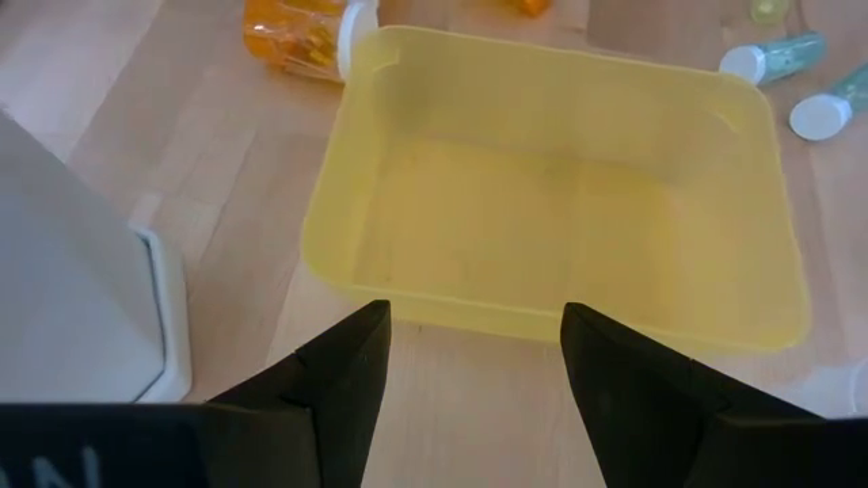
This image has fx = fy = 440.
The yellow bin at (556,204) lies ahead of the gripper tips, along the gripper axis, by 14 centimeters.
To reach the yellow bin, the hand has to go right.
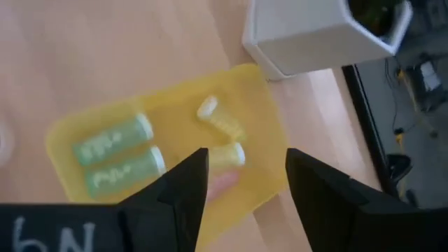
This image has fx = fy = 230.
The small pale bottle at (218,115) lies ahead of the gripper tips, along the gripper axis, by 17 centimeters.
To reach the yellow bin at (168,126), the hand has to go left.
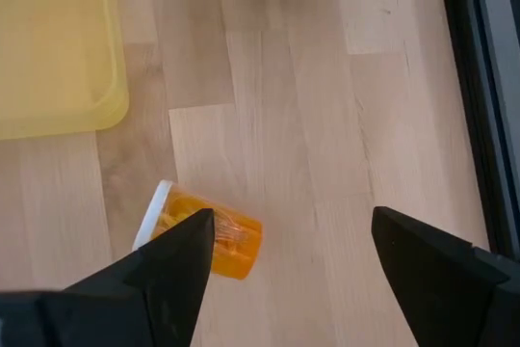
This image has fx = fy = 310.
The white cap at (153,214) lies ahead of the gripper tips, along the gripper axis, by 5 centimeters.
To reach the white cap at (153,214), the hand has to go left.
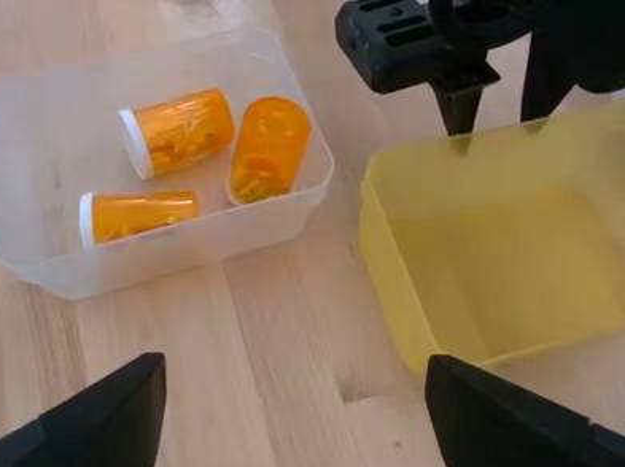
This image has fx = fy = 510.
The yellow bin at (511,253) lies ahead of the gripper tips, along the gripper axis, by 23 centimeters.
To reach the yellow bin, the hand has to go right.
